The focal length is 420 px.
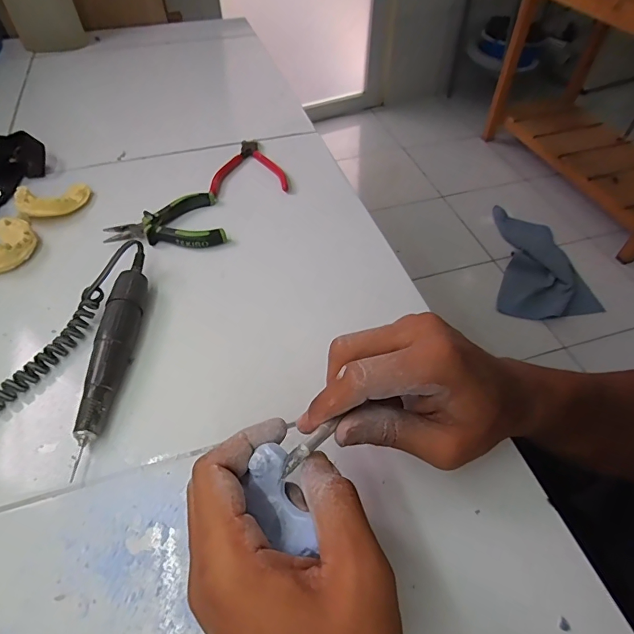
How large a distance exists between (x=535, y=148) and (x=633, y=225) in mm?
575

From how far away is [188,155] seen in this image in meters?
0.542

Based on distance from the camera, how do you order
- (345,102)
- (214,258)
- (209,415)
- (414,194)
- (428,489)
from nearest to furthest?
(428,489), (209,415), (214,258), (414,194), (345,102)

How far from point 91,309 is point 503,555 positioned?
13.84 inches

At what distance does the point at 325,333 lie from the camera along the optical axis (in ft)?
1.165

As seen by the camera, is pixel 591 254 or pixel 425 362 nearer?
pixel 425 362

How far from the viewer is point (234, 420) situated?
1.024ft

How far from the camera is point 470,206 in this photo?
168.7 centimetres

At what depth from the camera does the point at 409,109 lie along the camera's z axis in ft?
6.871

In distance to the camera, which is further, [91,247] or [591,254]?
[591,254]

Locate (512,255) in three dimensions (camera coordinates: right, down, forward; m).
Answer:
(0.645, -0.202, 1.399)

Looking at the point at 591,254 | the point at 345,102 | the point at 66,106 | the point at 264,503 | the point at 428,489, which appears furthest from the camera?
the point at 345,102

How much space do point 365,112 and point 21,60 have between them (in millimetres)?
1630

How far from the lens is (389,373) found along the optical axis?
0.228 metres

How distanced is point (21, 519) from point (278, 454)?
18.2cm

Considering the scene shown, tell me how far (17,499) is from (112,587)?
0.090 m

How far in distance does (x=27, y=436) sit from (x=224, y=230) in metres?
0.243

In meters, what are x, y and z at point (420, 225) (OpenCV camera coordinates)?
(0.370, -0.327, 1.510)

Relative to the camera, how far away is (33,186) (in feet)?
1.593

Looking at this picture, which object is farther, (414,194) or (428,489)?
(414,194)

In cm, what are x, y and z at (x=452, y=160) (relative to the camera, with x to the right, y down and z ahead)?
(54.9, -63.4, 172.2)

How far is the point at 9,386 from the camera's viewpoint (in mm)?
316

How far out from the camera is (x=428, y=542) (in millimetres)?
256
